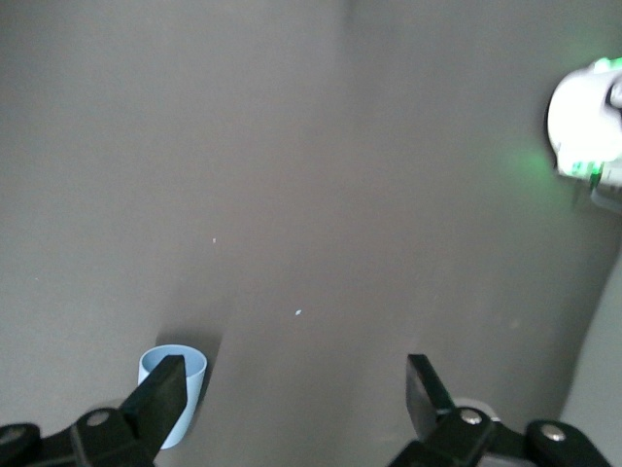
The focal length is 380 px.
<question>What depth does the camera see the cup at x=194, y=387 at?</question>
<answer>Roughly 48 cm from the viewpoint.</answer>
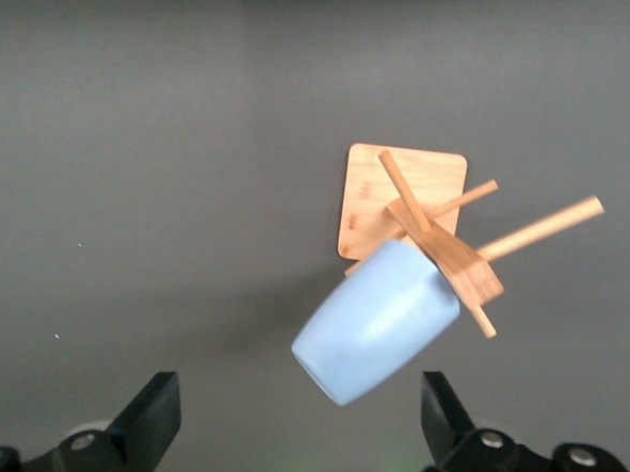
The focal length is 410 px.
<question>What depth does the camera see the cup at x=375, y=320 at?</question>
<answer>Roughly 27 cm from the viewpoint.</answer>
